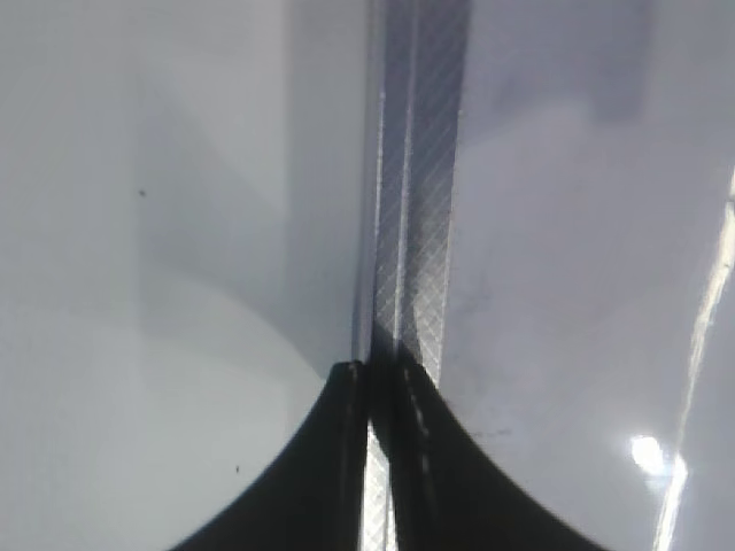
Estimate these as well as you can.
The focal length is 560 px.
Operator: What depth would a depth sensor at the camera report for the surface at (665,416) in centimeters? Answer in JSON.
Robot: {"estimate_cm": 12.4}
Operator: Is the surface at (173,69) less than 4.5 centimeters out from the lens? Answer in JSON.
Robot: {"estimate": false}
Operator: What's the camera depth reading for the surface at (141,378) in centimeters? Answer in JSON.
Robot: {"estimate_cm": 12.1}
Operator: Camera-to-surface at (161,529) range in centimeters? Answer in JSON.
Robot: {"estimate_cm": 13.0}
